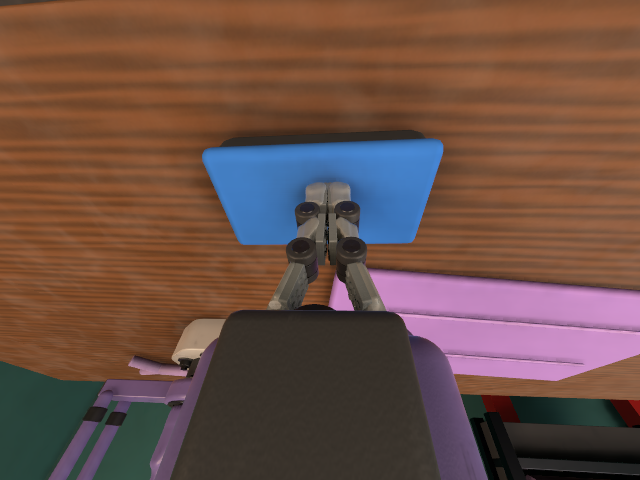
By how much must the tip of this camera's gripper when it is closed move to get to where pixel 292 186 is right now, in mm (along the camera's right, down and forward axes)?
(-21, -14, 8)

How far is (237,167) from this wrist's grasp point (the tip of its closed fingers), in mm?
56

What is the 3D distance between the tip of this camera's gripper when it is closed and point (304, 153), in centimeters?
3.2

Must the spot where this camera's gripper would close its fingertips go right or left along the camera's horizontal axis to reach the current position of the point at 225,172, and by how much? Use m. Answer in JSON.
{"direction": "left", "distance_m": 0.059}

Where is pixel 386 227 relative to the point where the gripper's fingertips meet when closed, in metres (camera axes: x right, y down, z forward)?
(0.041, 0.010, 0.028)

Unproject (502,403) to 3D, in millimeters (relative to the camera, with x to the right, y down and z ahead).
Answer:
(991, 888, 1247)

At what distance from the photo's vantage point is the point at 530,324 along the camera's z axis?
28.2 cm

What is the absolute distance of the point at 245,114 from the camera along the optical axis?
0.141 metres

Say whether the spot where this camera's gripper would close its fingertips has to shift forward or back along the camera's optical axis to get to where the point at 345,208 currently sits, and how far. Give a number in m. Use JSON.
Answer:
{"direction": "back", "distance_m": 0.018}

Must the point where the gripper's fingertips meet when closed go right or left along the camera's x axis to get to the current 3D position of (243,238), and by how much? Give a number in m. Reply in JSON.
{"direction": "left", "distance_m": 0.061}

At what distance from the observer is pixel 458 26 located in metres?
0.110

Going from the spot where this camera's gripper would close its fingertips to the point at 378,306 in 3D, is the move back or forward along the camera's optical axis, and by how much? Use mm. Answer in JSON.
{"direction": "back", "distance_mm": 50}

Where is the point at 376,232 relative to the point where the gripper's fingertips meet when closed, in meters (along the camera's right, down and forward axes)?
(0.035, 0.013, 0.031)

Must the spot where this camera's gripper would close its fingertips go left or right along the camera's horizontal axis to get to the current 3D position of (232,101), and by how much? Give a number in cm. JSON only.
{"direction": "left", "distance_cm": 5.7}

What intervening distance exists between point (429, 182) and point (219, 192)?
4.95 inches

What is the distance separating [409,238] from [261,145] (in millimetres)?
115

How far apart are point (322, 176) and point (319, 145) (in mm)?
17

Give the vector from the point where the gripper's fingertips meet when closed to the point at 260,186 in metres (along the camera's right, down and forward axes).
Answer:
(-0.040, -0.014, 0.009)

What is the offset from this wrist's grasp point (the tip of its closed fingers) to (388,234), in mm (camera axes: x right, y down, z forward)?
(44, 14, 32)

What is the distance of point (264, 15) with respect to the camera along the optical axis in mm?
110
